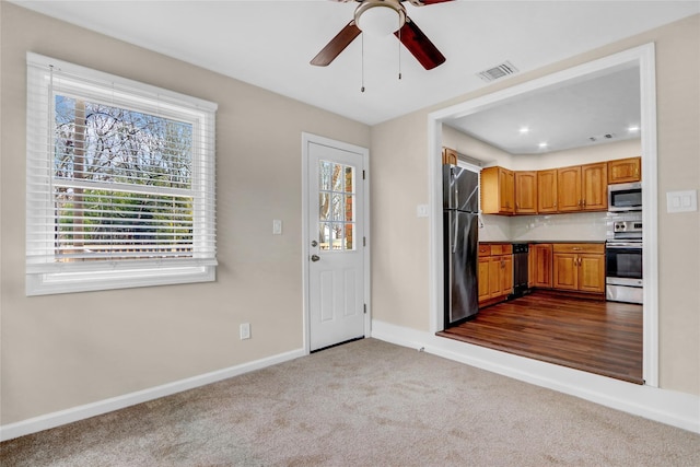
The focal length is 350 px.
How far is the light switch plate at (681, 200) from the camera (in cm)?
209.6
